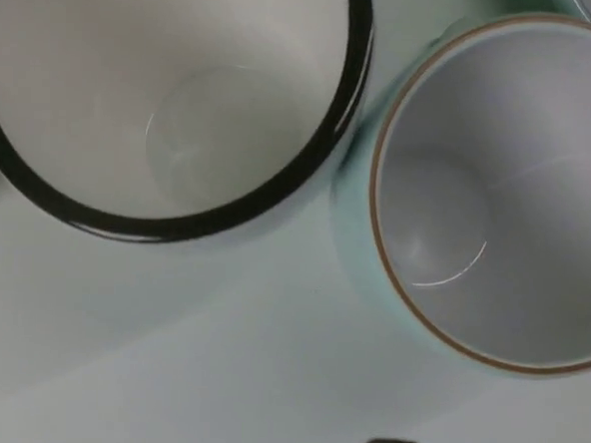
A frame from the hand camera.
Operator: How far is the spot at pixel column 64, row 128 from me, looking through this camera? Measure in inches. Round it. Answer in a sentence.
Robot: I'd say 8 inches.
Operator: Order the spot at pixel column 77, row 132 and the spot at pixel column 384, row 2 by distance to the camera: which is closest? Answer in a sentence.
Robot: The closer one is the spot at pixel column 77, row 132.
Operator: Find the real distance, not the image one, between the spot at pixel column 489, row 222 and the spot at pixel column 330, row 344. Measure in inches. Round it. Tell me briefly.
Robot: Around 2 inches.
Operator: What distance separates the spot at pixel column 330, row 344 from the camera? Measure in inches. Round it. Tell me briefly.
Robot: Depth: 10 inches.
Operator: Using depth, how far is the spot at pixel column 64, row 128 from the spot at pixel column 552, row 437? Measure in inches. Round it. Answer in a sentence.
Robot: I get 7 inches.
